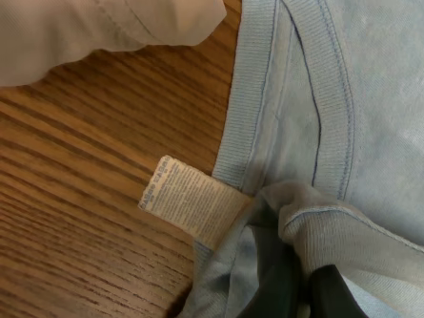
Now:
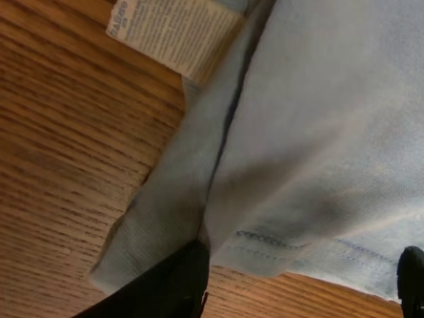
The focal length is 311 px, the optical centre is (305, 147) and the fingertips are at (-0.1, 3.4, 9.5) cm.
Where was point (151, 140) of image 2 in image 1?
[162, 285]
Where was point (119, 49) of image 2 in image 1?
[145, 216]
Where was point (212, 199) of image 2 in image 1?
out of view
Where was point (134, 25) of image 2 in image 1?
[159, 200]
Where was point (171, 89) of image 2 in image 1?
[182, 244]
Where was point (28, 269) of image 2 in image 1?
out of view
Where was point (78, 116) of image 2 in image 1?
[108, 268]
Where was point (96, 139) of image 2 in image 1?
[119, 286]
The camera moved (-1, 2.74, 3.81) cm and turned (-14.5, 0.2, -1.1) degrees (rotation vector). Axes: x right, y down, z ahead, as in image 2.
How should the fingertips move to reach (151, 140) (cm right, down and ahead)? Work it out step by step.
Match in image 1: (162, 285)
Lens distortion: small
Corrected for the turn = (162, 285) rotated by (14.5, -0.2, 1.1) degrees = (169, 196)
Shift in y = 196 - 140 = 56 px
Pixels from centre = 196 - 147 = 49 px
Depth = (focal length * move down - pixels from centre * move ahead) / shift = (311 * 2.74 - 49 * 3.81) / 56 = (852.14 - 186.69) / 56 = 665.45 / 56 = 11.9 cm
Right of the camera = (x - centre x) * depth / focal length = (151 - 305) * 11.9 / 311 = -5.9 cm
Down from the camera = (y - centre y) * depth / focal length = (140 - 147) * 11.9 / 311 = -0.3 cm
From the fingertips = (right, down, depth) - fingertips = (-5.9, -0.3, 11.9) - (-0.1, 3.4, 9.5) = (-5.8, -3.7, 2.4) cm
Would the fingertips close on that exact spot? no
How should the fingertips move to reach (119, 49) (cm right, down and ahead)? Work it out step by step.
Match in image 1: (145, 216)
Lens distortion: small
Corrected for the turn = (145, 216) rotated by (14.5, -0.2, 1.1) degrees = (147, 133)
Shift in y = 133 - 49 = 84 px
Pixels from centre = 133 - 147 = -14 px
Depth = (focal length * move down - pixels from centre * move ahead) / shift = (311 * 2.74 - (-14) * 3.81) / 84 = (852.14 - (-53.34)) / 84 = 905.48 / 84 = 10.8 cm
Right of the camera: about -6.6 cm
Down from the camera: about -3.5 cm
From the fingertips = (right, down, depth) - fingertips = (-6.6, -3.5, 10.8) - (-0.1, 3.4, 9.5) = (-6.5, -6.9, 1.3) cm
Would the fingertips close on that exact spot? no
